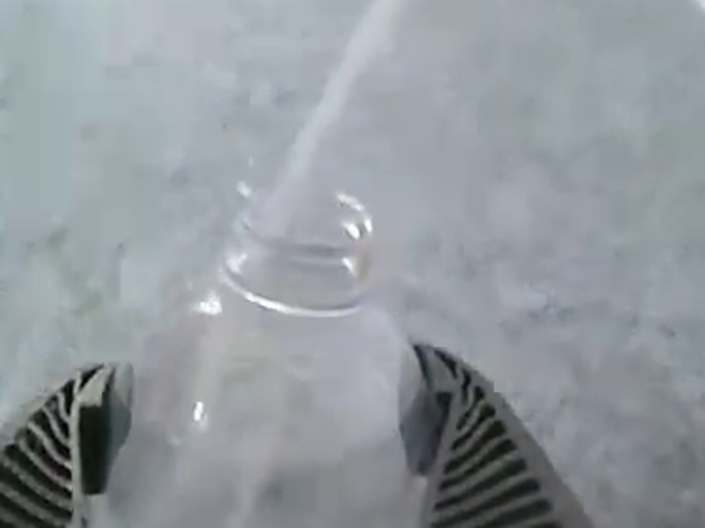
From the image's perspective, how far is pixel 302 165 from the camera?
0.998 feet

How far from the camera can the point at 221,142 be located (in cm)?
30.1

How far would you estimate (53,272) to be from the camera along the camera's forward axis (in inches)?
9.91

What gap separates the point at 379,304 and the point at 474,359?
3.5cm

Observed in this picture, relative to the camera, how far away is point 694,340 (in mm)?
296

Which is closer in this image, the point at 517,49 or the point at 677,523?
the point at 677,523

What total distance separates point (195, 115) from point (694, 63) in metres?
0.246

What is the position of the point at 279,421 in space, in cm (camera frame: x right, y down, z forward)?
(-1.9, 4.0, 21.9)

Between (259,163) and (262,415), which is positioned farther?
(259,163)

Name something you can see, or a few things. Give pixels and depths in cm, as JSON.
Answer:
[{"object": "bottle", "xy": [296, 264], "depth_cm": 25.6}]

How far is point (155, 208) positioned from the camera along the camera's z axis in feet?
0.903

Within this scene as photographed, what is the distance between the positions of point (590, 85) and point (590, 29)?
0.046 meters

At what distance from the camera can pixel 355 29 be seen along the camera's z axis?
0.367 metres

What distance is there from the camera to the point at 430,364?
0.130m

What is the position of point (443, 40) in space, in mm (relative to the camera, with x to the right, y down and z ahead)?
(41, -100, 377)

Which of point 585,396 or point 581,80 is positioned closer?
point 585,396

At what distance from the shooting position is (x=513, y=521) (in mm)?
97

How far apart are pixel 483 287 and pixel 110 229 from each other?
0.408 feet
